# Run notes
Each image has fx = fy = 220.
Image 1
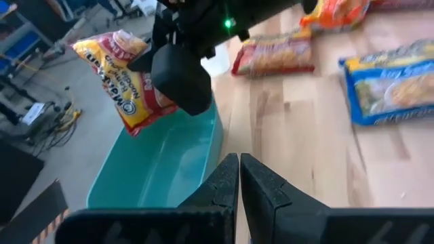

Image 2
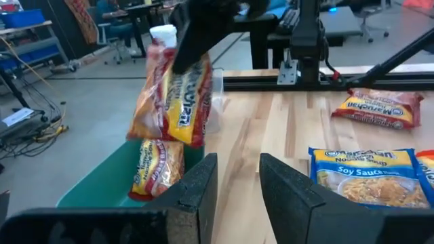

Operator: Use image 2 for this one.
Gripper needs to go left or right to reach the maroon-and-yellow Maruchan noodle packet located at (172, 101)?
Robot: left
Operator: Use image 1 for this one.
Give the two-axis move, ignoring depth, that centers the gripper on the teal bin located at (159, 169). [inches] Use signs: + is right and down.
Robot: -4.3, 5.4
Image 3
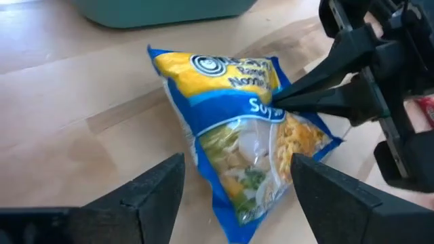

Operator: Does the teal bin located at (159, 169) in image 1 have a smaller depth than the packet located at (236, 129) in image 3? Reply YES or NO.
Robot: NO.
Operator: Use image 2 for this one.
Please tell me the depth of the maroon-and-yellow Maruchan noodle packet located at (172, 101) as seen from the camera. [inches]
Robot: 10.0
